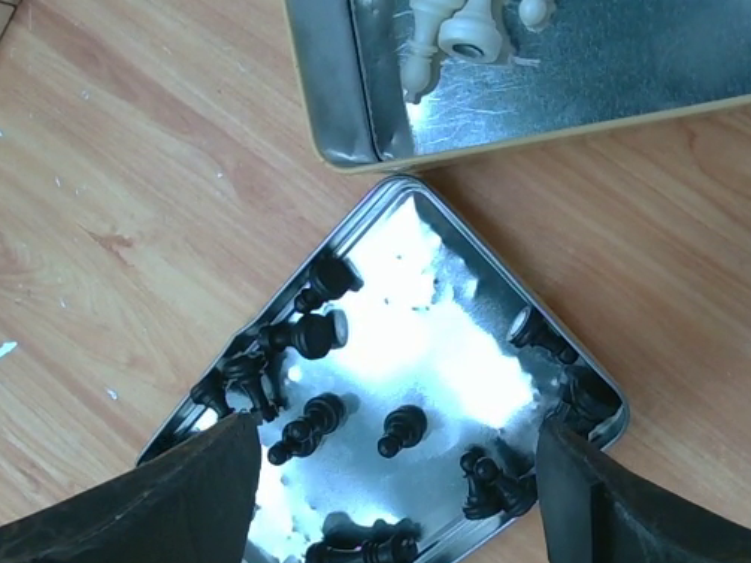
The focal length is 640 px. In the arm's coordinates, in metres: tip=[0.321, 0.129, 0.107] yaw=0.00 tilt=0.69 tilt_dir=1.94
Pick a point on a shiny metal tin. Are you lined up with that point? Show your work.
Shiny metal tin: pixel (429, 357)
Spot straight below the gripper: (476, 346)
Gap right in the image ≈ -0.018 m
Gap up in the image ≈ -0.006 m
Image right, in the arm's axes = (cos(yaw), sin(yaw)) = (cos(0.00), sin(0.00)) = (1.000, 0.000)
Image up, in the arm's axes = (-sin(yaw), cos(yaw)) = (0.000, 1.000)
Move = gap right · image right + gap up · image up = -0.018 · (1.000, 0.000) + (-0.006) · (0.000, 1.000) = (-0.018, -0.006) m
Target = tip + move = (0.321, 0.129) + (-0.018, -0.006) = (0.303, 0.123) m
Distance to move = √((-0.018)² + (-0.006)²) = 0.019 m
Lined up (within 0.02 m)? 0.019 < 0.02, so yes
